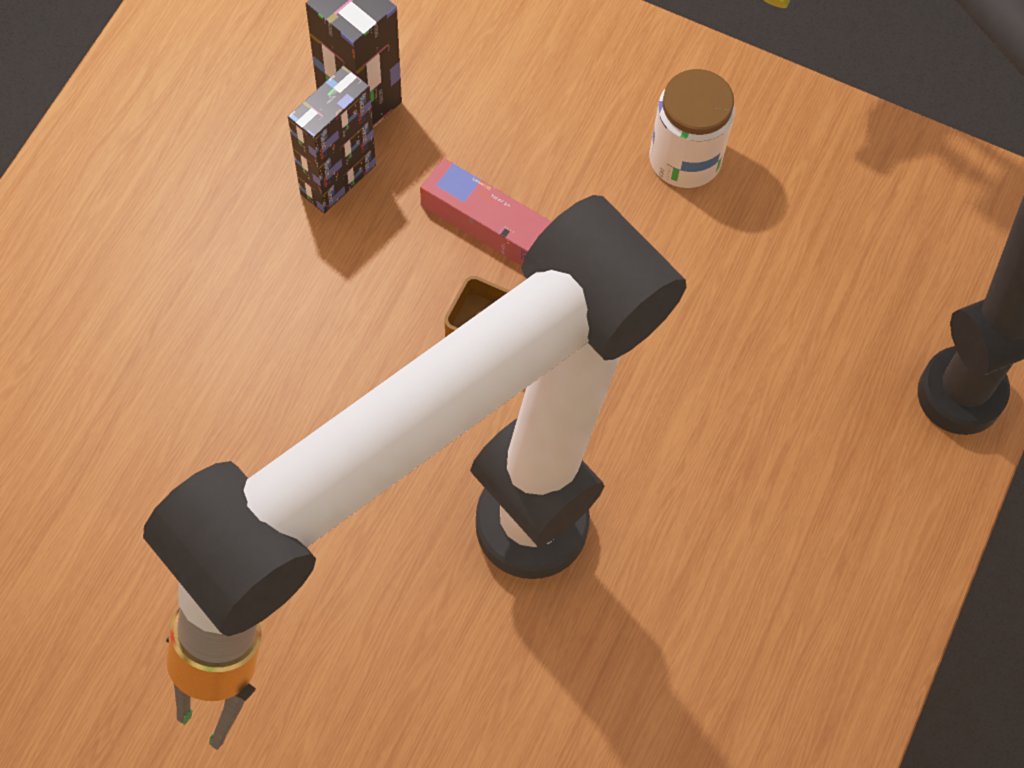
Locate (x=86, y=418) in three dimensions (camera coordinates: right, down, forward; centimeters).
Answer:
(-45.4, 3.7, 191.8)

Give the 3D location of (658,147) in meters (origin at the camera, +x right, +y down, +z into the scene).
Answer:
(0.163, -0.264, 2.006)

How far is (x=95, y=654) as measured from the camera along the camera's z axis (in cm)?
181.7

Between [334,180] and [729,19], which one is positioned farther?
[729,19]

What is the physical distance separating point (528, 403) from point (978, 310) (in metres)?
0.490

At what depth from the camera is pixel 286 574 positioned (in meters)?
1.339

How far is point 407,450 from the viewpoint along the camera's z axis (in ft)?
4.467

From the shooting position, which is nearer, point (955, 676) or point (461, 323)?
point (461, 323)

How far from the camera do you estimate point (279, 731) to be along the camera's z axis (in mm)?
1791

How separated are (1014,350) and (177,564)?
879mm

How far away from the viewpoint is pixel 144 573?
1852mm

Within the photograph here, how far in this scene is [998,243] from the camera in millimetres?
2033

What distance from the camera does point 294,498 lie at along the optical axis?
1.338 m

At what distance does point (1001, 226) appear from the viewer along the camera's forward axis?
204.2cm

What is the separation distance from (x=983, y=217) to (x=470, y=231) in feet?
1.916

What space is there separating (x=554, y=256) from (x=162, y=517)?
1.176 feet
